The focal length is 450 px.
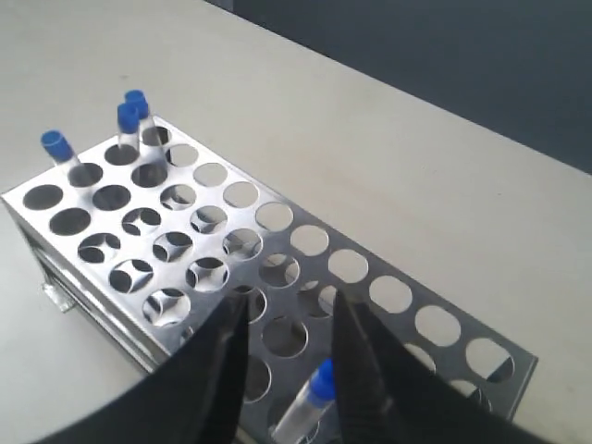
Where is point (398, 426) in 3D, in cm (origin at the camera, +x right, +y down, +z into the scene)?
(1.4, 3.1, 6.3)

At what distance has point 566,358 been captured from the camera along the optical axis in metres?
0.30

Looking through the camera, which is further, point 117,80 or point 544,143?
point 544,143

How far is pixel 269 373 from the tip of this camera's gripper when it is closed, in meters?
0.09

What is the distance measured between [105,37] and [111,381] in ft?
1.40

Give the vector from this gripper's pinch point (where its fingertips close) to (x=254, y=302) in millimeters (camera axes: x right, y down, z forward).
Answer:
(-19, 18, 107)

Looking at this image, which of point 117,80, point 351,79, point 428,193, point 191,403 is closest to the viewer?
point 191,403

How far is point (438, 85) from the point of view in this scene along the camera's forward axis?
81.4cm

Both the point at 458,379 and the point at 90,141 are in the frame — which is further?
the point at 90,141

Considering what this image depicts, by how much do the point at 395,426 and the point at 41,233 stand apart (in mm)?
232

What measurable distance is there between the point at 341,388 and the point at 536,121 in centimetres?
74.7

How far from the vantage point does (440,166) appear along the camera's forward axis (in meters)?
0.43

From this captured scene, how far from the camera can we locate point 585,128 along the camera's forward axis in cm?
68.5

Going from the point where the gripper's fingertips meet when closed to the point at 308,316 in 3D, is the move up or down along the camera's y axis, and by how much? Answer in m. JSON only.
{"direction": "down", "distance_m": 0.023}

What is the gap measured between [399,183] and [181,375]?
35.4 centimetres

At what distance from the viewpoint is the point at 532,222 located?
1.273 feet

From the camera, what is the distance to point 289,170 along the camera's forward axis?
0.41 meters

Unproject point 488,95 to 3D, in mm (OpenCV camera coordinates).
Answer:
(321, -178, 760)

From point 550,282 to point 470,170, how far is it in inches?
4.95

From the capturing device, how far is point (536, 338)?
1.027ft

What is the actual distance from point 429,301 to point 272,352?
0.08 metres

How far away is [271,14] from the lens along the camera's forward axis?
1.01 metres

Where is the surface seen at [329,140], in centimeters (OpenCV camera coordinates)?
(3.4, -6.1, 44.5)

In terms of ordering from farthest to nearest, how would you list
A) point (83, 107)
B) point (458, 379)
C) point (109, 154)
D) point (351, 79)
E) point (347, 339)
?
point (351, 79) → point (83, 107) → point (109, 154) → point (458, 379) → point (347, 339)

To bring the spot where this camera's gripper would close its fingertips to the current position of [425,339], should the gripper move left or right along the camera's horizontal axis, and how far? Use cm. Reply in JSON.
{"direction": "right", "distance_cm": 6.2}

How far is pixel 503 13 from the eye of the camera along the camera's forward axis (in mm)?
678
